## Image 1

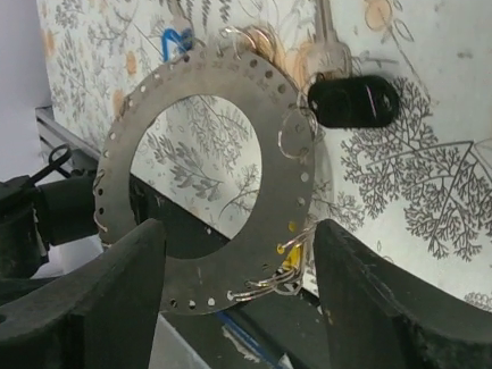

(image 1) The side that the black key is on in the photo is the right.
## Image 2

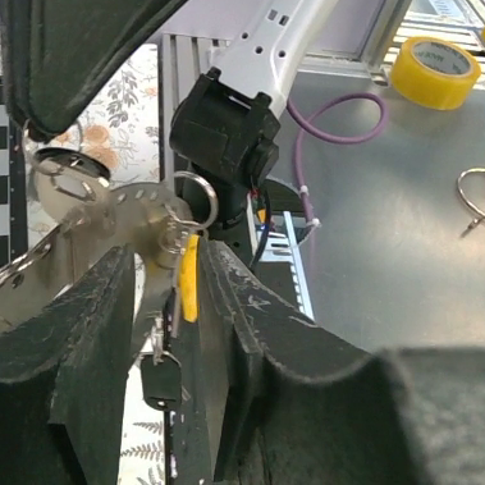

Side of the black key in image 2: left.
